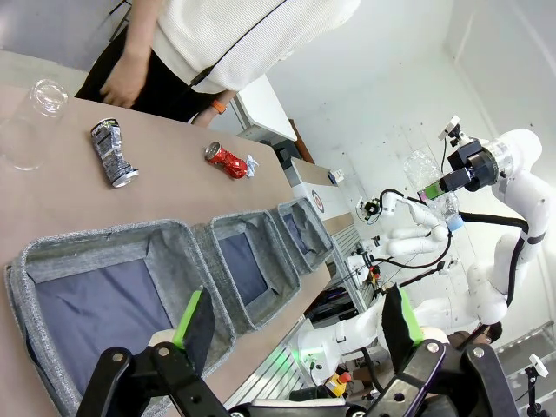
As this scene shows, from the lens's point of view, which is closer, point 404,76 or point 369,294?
point 369,294

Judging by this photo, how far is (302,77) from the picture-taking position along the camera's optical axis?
2901 mm

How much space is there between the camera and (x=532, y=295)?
109.56 inches

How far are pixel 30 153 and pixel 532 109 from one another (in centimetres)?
337.1

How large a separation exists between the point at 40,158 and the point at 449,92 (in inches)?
154.71

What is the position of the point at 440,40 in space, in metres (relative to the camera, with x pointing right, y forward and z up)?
(1.828, 2.944, 2.011)

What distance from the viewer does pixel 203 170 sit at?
751 mm

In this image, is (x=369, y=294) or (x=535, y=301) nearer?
(x=369, y=294)

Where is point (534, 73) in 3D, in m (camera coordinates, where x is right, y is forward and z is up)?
(2.168, 1.869, 1.207)

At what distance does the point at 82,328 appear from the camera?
32.3cm

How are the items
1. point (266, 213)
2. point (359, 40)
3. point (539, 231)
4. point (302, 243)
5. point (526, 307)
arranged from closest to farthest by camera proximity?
point (539, 231) < point (266, 213) < point (302, 243) < point (359, 40) < point (526, 307)

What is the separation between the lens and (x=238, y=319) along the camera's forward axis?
20.80 inches

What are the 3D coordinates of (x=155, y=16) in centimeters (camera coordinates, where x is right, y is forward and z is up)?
(-26.1, 52.0, 40.3)

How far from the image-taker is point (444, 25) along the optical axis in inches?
103.98

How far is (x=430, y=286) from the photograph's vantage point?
128.18 inches

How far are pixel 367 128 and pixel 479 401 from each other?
12.472ft

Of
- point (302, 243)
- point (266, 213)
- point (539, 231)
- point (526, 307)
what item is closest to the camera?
point (539, 231)

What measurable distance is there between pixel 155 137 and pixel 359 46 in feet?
8.778

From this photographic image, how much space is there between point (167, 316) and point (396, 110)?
11.950ft

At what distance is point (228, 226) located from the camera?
0.718 metres

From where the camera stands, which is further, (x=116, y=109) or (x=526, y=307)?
(x=526, y=307)

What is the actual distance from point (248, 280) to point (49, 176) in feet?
1.562

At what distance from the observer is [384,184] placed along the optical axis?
352.3cm
